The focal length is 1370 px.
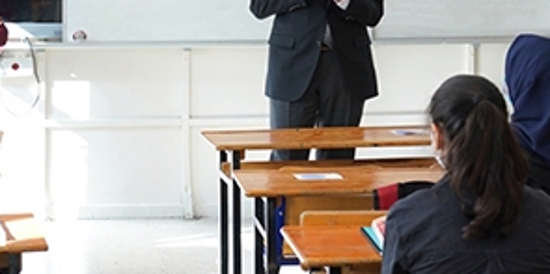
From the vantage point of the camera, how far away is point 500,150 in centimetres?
278

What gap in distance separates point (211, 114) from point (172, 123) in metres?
0.22

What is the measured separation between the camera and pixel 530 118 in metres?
3.72

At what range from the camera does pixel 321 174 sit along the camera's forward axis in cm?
432

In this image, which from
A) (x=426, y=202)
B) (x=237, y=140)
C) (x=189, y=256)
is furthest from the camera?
(x=189, y=256)

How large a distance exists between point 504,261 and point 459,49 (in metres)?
5.13

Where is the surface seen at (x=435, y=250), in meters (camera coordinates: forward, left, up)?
(2.76, -0.32, -0.23)

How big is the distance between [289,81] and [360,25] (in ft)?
1.19

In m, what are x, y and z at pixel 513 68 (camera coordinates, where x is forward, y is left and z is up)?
(3.81, -0.67, 0.19)

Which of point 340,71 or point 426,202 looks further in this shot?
point 340,71

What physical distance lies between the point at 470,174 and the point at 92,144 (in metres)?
5.23

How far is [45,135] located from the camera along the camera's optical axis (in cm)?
773

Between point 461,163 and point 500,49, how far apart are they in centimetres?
515

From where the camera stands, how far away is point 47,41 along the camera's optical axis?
755 centimetres

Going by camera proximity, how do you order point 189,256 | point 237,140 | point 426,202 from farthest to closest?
point 189,256 → point 237,140 → point 426,202

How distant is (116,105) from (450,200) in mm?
5154

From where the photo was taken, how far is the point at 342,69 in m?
5.36

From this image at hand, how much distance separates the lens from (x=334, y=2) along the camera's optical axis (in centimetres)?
531

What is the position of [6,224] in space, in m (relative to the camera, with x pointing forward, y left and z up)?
(3.63, 0.69, -0.23)

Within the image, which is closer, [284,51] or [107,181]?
[284,51]

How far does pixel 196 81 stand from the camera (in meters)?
7.79

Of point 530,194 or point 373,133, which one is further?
point 373,133

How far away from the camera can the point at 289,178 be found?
14.0ft
